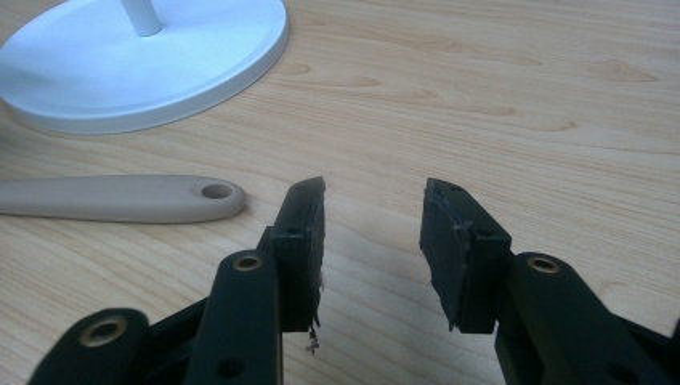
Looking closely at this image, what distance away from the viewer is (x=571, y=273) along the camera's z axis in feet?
0.22

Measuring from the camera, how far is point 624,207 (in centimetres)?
16.2

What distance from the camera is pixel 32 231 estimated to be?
16.7 centimetres

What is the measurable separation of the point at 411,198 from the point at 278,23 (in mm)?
177

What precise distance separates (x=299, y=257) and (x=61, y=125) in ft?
0.70

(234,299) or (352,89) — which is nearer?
(234,299)

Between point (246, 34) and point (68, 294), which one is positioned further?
point (246, 34)

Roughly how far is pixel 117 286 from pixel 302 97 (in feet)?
0.47

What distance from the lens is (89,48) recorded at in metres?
0.26

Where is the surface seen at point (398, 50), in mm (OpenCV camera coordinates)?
(43, -102, 251)

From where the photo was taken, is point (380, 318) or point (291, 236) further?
point (380, 318)

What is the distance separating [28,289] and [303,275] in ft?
0.48

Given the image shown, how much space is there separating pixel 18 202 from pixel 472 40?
0.29 meters

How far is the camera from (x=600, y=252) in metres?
0.15

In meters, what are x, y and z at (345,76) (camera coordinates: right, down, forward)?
(0.004, -0.078, 0.235)

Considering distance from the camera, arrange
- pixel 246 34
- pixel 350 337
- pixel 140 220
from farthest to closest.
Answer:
pixel 246 34 > pixel 140 220 > pixel 350 337

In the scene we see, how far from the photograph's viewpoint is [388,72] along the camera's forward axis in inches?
9.23

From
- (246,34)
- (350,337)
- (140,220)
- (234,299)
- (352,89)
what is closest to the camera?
(234,299)

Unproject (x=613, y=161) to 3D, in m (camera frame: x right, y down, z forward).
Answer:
(0.142, -0.016, 0.179)

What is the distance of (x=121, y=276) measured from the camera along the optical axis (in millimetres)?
150

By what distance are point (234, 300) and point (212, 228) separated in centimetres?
11.1

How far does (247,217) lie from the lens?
167 mm

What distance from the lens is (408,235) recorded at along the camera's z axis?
15.7 centimetres
